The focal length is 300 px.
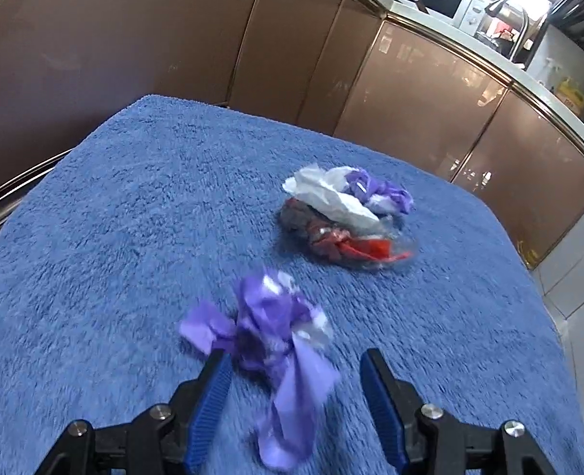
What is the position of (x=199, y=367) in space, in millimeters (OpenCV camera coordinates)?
(-47, 64, 132)

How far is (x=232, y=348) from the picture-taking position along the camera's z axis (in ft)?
0.452

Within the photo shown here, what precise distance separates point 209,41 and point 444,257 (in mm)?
439

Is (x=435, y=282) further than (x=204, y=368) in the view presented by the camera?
Yes

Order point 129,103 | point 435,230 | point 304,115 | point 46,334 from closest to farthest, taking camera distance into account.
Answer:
point 46,334, point 435,230, point 129,103, point 304,115

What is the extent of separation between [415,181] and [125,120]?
0.376 meters

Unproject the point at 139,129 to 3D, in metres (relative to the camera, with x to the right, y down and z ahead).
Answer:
(-0.168, -0.126, 0.283)

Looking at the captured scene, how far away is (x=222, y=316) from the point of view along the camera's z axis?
5.99 inches

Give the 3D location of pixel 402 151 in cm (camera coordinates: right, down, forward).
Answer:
(37.5, -30.2, 93.7)

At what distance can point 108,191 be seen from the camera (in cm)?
20.2

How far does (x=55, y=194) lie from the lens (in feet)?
0.606

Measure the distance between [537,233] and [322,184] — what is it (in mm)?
973

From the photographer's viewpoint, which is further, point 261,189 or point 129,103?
point 129,103

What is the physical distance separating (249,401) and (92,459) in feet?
0.288

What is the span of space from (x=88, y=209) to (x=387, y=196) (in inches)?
10.03

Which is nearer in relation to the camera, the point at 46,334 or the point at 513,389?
the point at 46,334

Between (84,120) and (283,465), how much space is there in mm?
400

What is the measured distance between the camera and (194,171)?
0.247 meters

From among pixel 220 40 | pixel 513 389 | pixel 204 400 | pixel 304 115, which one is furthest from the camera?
pixel 304 115

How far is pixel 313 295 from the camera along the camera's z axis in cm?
18.7

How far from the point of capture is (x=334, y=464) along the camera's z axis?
112mm

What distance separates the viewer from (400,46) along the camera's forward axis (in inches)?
30.03

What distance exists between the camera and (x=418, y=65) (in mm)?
767
